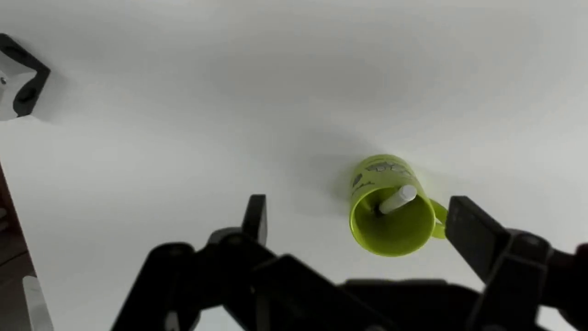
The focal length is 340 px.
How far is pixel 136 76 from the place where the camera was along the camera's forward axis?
1.411 feet

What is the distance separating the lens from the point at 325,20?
0.376 m

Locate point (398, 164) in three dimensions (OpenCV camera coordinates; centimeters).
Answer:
(12.0, -0.3, 39.4)

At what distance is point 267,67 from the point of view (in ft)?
1.324

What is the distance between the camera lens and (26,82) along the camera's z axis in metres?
0.421

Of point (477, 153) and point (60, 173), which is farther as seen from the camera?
point (60, 173)

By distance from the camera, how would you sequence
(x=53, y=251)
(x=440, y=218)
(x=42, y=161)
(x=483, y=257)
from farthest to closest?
(x=53, y=251), (x=42, y=161), (x=440, y=218), (x=483, y=257)

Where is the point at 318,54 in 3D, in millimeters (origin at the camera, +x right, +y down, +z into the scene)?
(27, -131, 390)

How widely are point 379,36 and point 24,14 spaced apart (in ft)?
1.434

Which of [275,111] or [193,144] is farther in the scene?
[193,144]

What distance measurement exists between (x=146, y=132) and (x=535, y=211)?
0.517 m

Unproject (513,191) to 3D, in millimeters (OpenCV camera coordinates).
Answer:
(271, 30, 419)

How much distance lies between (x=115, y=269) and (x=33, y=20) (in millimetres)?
383

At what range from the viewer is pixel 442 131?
15.88 inches

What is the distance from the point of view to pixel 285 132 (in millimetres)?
431

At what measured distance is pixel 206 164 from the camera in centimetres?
46.4

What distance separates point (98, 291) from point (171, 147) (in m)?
0.328

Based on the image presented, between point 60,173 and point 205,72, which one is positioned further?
point 60,173

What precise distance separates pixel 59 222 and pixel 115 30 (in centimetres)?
32.9

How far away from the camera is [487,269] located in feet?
0.424

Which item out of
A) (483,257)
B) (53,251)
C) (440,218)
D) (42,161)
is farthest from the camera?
(53,251)

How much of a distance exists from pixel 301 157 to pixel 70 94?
1.054ft

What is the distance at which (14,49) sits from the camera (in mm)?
422
